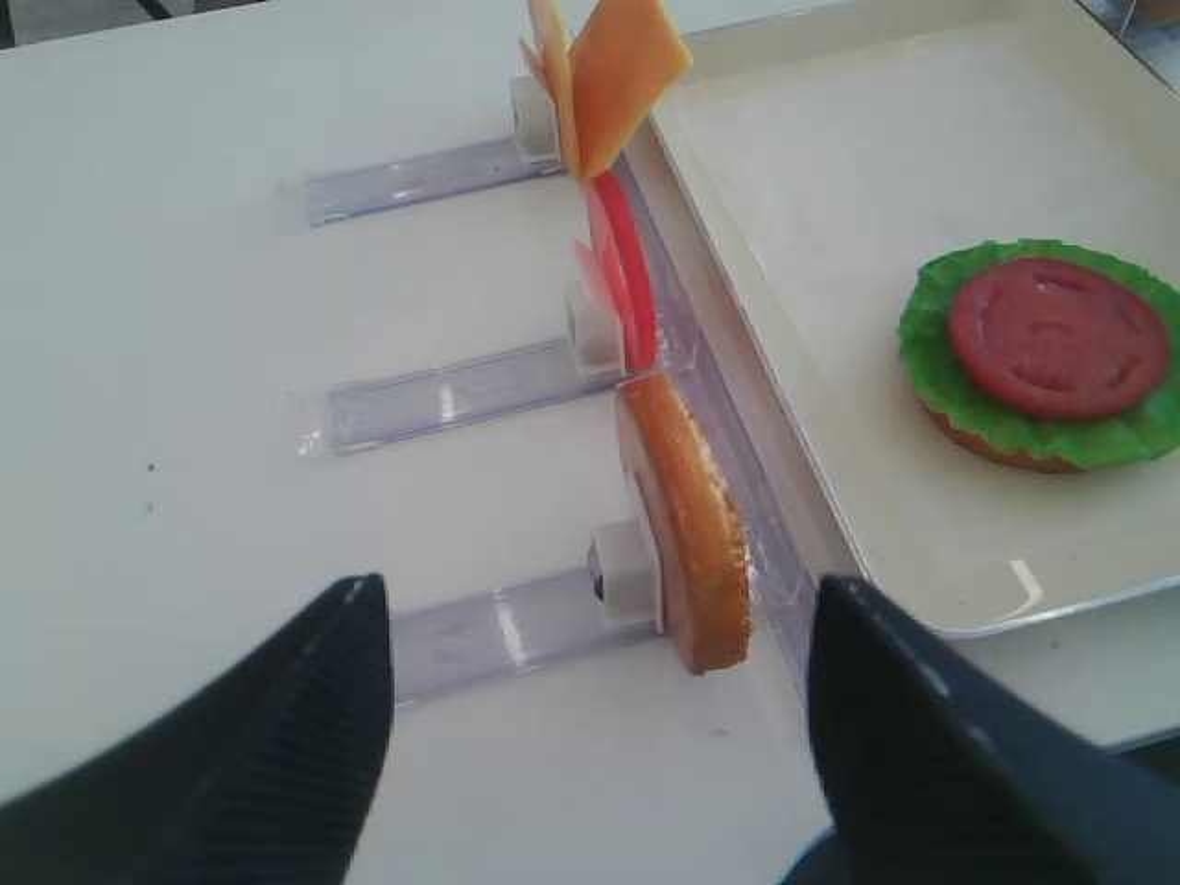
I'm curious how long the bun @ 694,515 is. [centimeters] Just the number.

9.0

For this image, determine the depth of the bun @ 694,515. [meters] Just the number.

0.249

